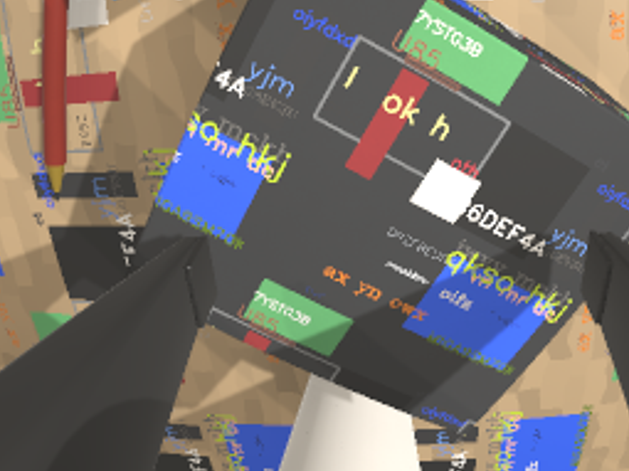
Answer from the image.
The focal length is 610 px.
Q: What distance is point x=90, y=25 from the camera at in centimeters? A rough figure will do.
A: 23
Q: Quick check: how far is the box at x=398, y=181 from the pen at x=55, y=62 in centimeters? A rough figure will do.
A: 16
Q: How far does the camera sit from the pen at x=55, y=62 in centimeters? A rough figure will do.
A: 23
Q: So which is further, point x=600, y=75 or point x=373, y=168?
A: point x=600, y=75
